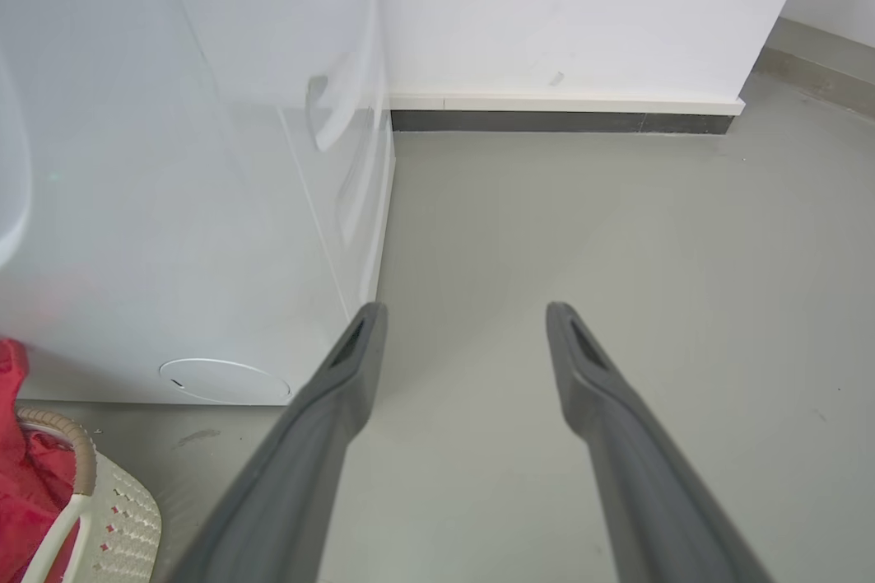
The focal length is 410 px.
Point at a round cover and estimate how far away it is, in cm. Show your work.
Position in the image: (223, 380)
Endpoints: (162, 377), (289, 387)
Size in the image = √((289 − 162)² + (387 − 377)²) = 127 px
True size ≈ 11.9 cm
Depth = focal length × true size ÷ size in the image = 410 × 11.9 ÷ 127 = 38.4 cm
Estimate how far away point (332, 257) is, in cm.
34.5
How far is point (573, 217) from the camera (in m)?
0.677
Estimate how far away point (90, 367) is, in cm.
36.2
